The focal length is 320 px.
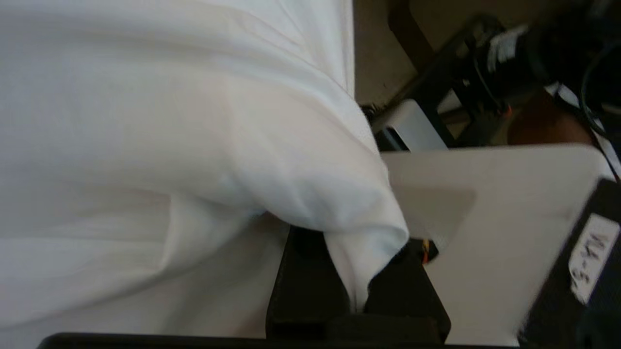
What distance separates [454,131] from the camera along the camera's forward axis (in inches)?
21.59

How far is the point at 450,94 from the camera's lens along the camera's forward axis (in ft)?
1.817

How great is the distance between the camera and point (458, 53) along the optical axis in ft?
1.841

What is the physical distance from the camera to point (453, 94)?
21.83 inches

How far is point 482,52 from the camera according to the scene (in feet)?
1.737
